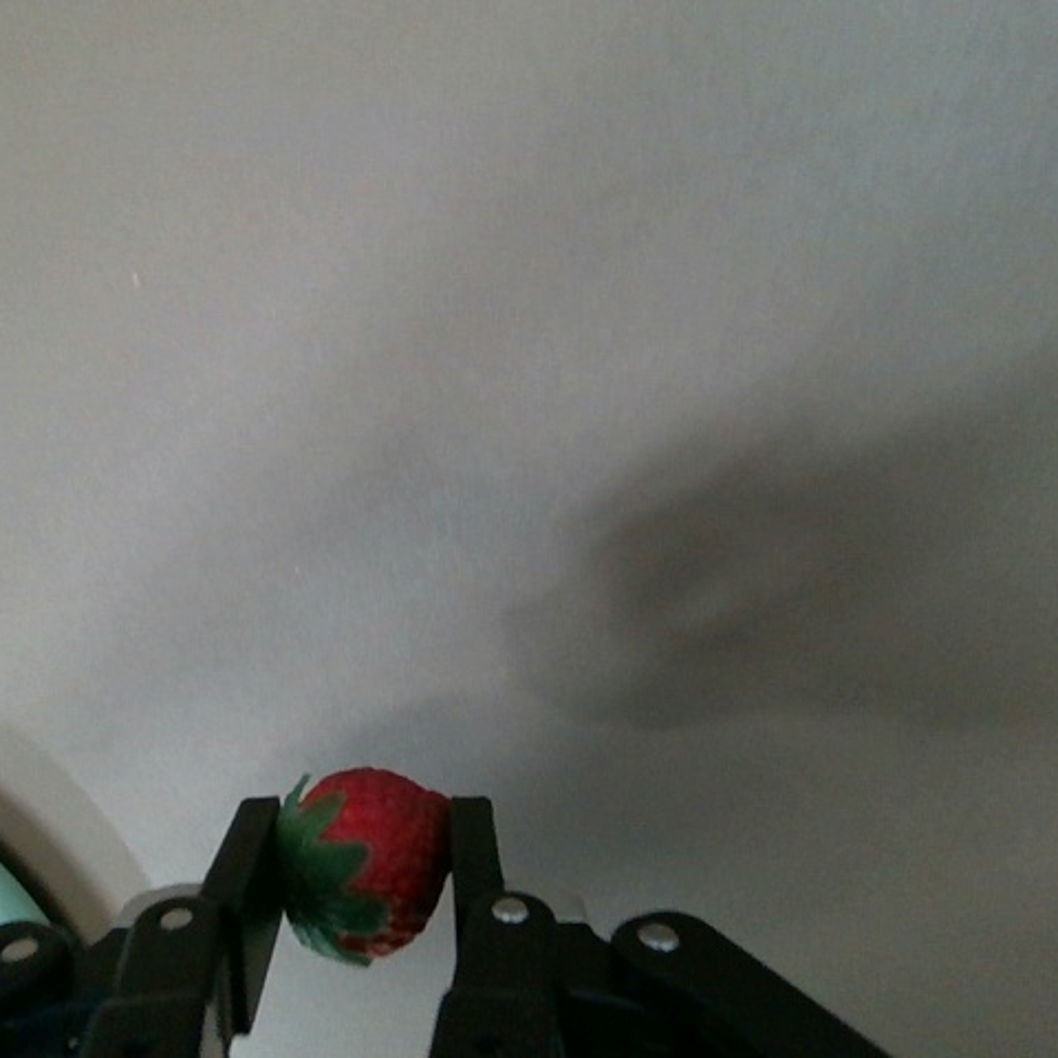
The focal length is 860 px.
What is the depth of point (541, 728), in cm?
20.4
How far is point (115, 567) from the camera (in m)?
0.251
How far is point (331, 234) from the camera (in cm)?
18.5
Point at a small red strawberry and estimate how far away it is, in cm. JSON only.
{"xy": [364, 838], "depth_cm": 14.2}
